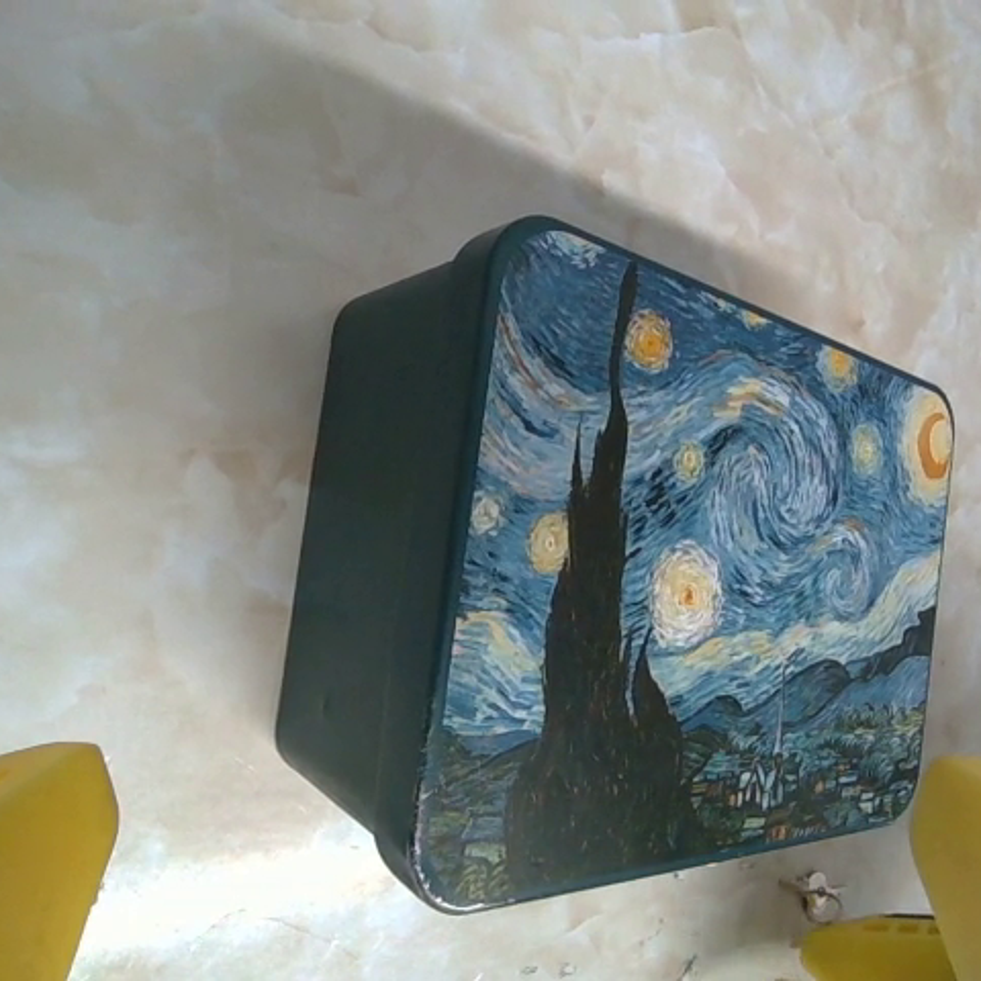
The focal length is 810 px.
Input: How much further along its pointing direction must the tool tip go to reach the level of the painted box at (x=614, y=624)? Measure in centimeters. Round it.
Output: 7cm.
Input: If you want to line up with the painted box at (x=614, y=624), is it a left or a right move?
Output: Right.
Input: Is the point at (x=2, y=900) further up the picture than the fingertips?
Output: No.
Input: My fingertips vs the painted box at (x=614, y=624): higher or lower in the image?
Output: Lower.
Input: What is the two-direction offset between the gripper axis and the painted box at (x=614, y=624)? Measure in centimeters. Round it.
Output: Right: 2cm; down: 2cm.
